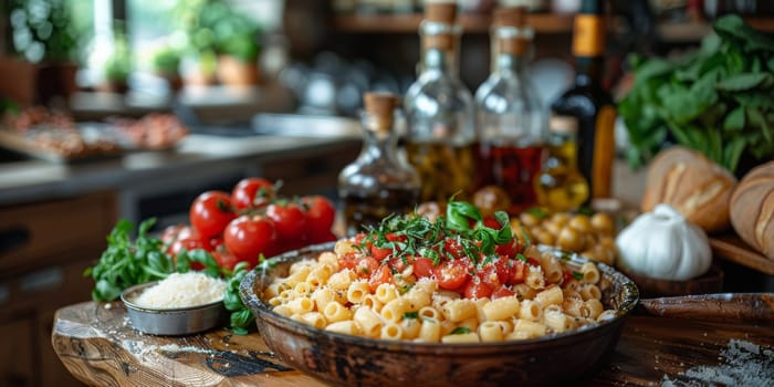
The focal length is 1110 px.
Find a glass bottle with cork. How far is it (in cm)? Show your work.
Pixel: (511, 113)
Endpoints: (511, 7), (513, 212)
Apparent size = sqrt((513 - 511)^2 + (212 - 7)^2) = 205 px
Physical size: about 21.6 cm
Distance = focal length * physical size / apparent size = 1110 * 21.6 / 205 = 117.0 cm
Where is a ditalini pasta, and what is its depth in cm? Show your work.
Pixel: (439, 286)
Endpoints: (267, 286), (598, 293)
Apparent size = sqrt((598 - 267)^2 + (293 - 286)^2) = 331 px
Physical size: about 23.0 cm
Distance = focal length * physical size / apparent size = 1110 * 23.0 / 331 = 77.1 cm
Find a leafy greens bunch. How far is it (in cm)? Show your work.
Pixel: (157, 267)
Endpoints: (102, 253), (248, 309)
Apparent size = sqrt((248 - 102)^2 + (309 - 253)^2) = 156 px
Physical size: about 12.5 cm
Distance = focal length * physical size / apparent size = 1110 * 12.5 / 156 = 88.9 cm
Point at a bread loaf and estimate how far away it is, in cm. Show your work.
Pixel: (690, 187)
Endpoints: (650, 165), (728, 209)
Apparent size = sqrt((728 - 650)^2 + (209 - 165)^2) = 90 px
Physical size: about 8.2 cm
Distance = focal length * physical size / apparent size = 1110 * 8.2 / 90 = 101.1 cm
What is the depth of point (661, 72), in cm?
112.9
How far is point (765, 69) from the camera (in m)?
1.03
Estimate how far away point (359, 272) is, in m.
0.79
